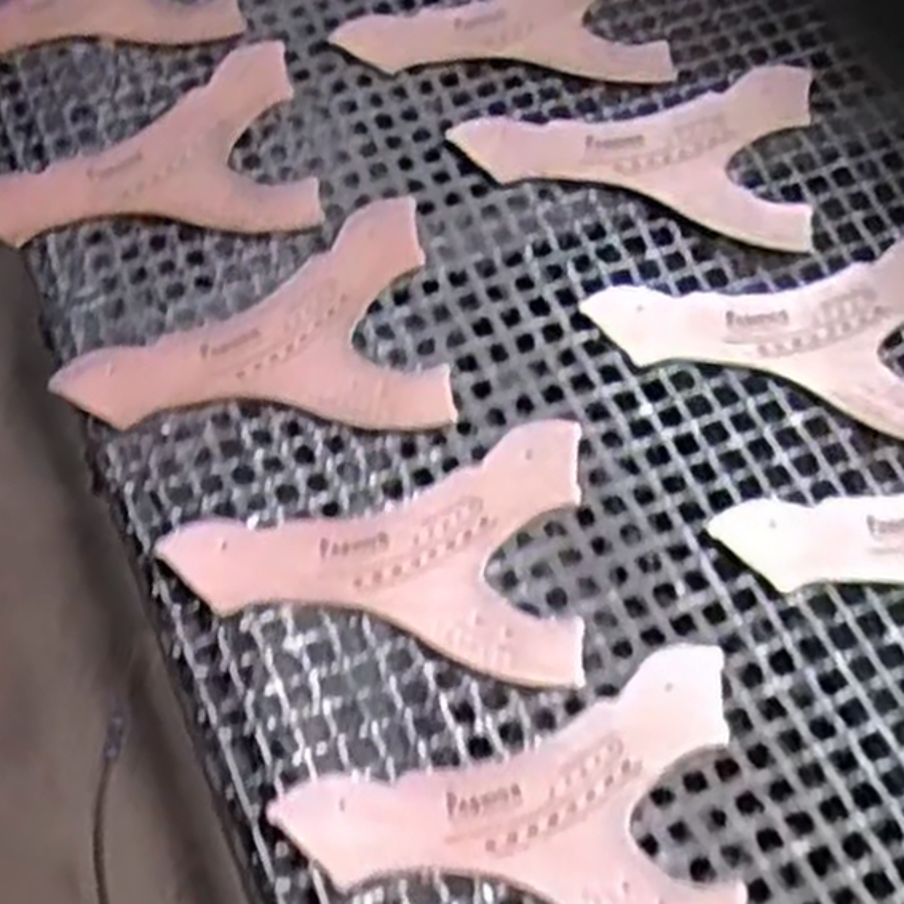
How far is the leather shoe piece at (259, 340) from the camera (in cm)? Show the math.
Edge pixels: (51, 389), (413, 201)
Actual span ≈ 22.2 cm
Span in the image = √((413 − 51)² + (389 − 201)²) = 408 px
Focal length ≈ 1220 px
Distance = focal length × actual span / span in the image = 1220 × 22.2 / 408 = 66.4 cm
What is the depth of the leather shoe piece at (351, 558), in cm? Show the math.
Edge pixels: (155, 550), (582, 683)
Actual span ≈ 22.6 cm
Span in the image = √((582 − 155)² + (683 − 550)²) = 447 px
Distance = focal length × actual span / span in the image = 1220 × 22.6 / 447 = 61.7 cm
